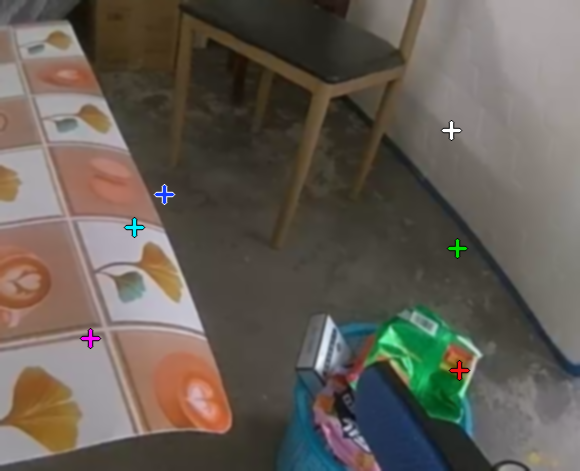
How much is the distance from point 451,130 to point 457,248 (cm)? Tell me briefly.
My estimate is 32.6 cm.
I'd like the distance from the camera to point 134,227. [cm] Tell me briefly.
Its depth is about 34.7 cm.
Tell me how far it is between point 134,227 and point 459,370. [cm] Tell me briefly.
Roughly 48.6 cm.
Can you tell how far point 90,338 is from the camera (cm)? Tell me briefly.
The depth is 25.4 cm.
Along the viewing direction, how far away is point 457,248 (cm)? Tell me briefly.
It's roughly 129.4 cm from the lens.
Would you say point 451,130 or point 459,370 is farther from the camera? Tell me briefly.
It would be point 451,130.
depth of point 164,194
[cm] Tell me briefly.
It's about 113.7 cm away.
